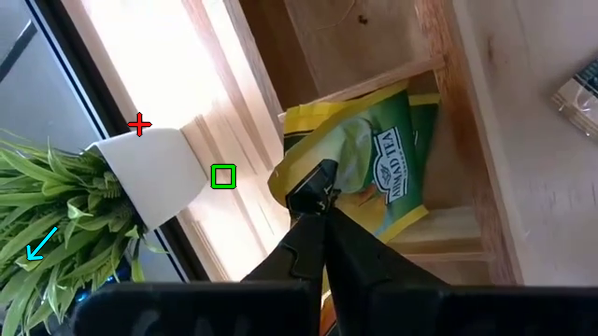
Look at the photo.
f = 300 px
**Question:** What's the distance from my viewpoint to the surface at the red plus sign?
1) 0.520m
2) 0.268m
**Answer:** 2) 0.268m

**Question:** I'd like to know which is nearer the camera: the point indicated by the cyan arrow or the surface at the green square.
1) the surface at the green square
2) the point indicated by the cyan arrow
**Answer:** 2) the point indicated by the cyan arrow

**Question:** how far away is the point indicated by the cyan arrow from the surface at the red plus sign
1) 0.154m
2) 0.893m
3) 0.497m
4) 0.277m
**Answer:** 1) 0.154m

